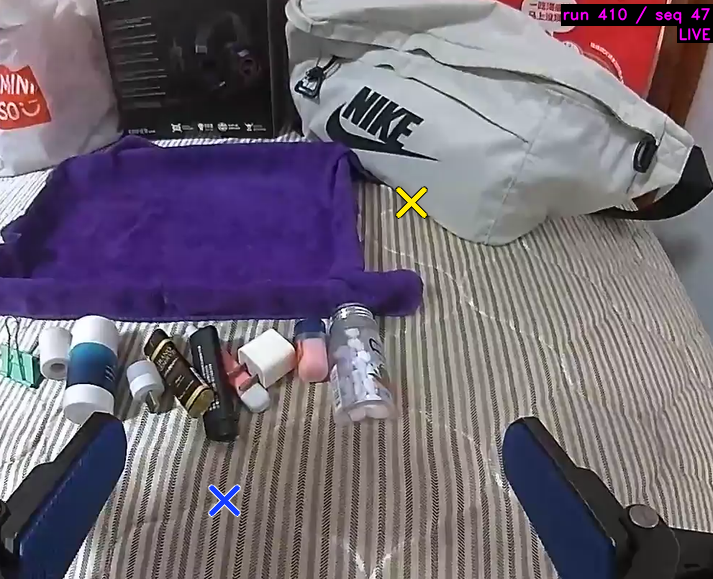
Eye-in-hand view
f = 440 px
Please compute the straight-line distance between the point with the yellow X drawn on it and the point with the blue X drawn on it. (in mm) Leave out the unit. 316
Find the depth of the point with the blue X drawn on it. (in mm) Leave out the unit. 231
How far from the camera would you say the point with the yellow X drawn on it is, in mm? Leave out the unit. 429
